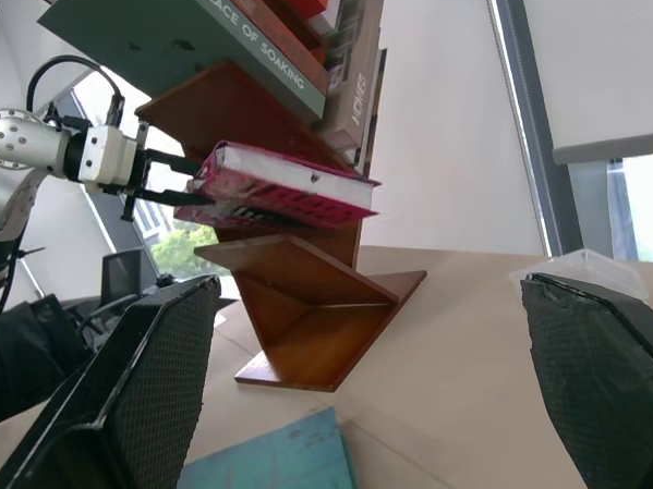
Which has the larger distance to the camera, the spot at 576,407 or the spot at 529,13? Return JSON. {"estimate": "spot at 529,13"}
From the camera, how far is the spot at 424,328? (in meters) Return JSON. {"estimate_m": 0.529}
Depth of the spot at 631,462 from the viewer? (in meters) Return JSON. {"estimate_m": 0.064}
From the camera, how far is the spot at 626,414? (in meters) Return JSON. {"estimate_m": 0.065}
Which is the more faraway one, the spot at 365,101 or the spot at 130,148? Return JSON. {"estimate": "spot at 365,101"}
Roughly how far is the spot at 424,328 from the spot at 626,414 in the actual scene? (in meters) Return JSON. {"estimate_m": 0.476}
